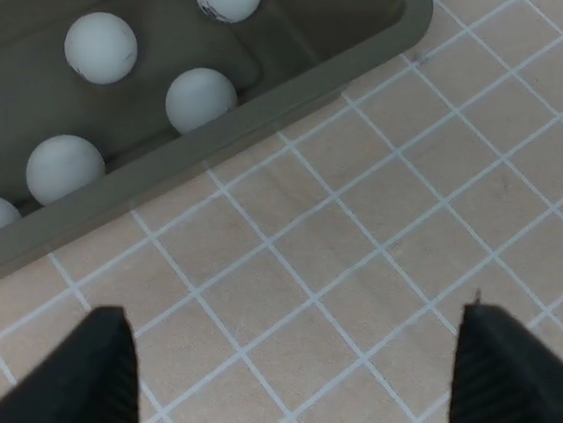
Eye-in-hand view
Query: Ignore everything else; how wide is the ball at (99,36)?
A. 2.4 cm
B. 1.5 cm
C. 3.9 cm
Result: C.
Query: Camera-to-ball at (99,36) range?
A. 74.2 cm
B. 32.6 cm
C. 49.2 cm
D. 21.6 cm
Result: C.
